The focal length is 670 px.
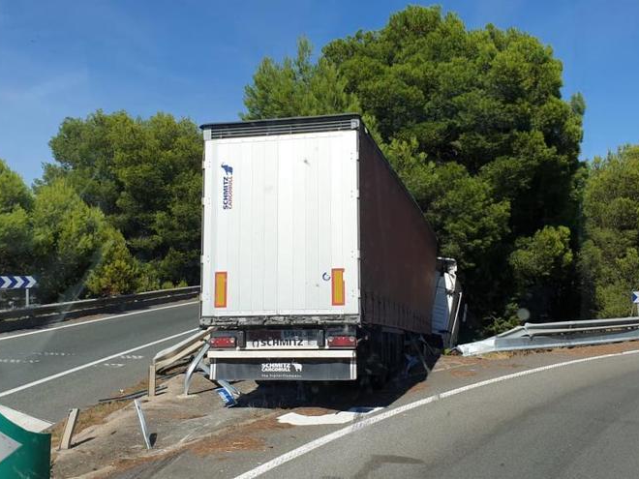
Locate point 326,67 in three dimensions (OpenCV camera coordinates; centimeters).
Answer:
(27, -641, 2475)

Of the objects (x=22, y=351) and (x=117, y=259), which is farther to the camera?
(x=117, y=259)

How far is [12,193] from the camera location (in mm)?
26625

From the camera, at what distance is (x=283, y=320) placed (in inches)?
340

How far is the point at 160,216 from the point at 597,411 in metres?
36.0

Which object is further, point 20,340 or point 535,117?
point 535,117

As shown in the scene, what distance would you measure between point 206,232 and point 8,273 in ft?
66.4

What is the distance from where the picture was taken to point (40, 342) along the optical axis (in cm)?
1717

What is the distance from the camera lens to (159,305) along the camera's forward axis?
29828 mm

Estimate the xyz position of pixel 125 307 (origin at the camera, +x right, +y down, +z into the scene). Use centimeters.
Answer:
(-800, 279, 2742)

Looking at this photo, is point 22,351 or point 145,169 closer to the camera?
point 22,351

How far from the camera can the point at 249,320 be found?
874 cm

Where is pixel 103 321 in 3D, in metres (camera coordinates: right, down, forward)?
(-7.22, 2.75, 22.22)

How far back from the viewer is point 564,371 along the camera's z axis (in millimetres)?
13055

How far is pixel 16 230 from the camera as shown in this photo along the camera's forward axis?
25.5m

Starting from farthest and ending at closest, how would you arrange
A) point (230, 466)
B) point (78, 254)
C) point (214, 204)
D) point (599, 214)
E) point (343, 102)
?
point (599, 214) > point (78, 254) > point (343, 102) > point (214, 204) > point (230, 466)

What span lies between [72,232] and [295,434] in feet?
76.0

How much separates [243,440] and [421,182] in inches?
693

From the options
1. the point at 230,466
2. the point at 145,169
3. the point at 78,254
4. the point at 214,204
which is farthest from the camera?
the point at 145,169

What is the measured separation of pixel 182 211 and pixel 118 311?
51.6ft

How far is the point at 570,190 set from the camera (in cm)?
3000

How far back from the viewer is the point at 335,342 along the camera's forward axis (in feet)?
28.0

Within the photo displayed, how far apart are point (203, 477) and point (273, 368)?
2.84 metres
